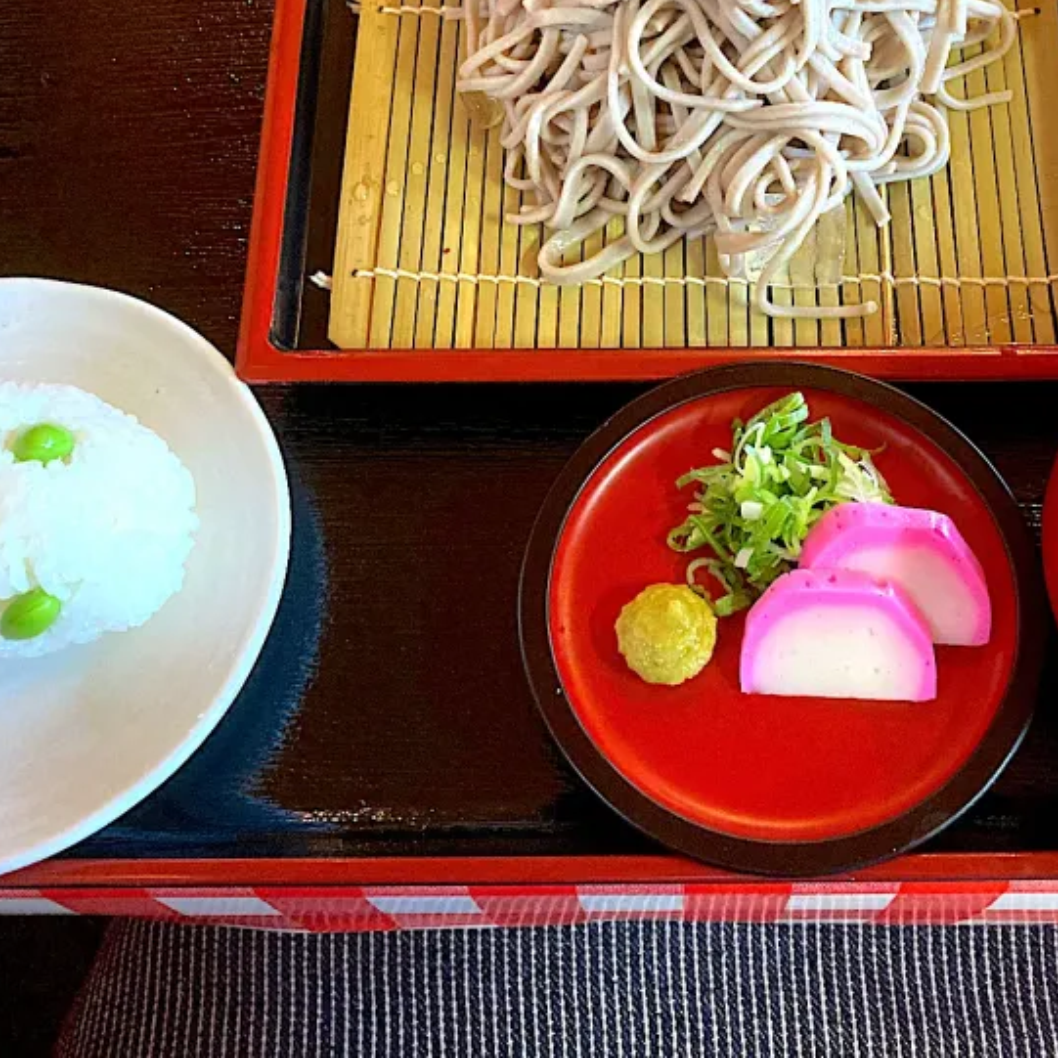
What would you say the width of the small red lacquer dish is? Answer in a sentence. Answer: The breadth of the small red lacquer dish is about 11.6 centimetres.
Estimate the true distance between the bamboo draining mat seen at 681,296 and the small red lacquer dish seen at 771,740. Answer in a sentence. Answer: The distance from the bamboo draining mat seen at 681,296 to the small red lacquer dish seen at 771,740 is 12.7 centimetres.
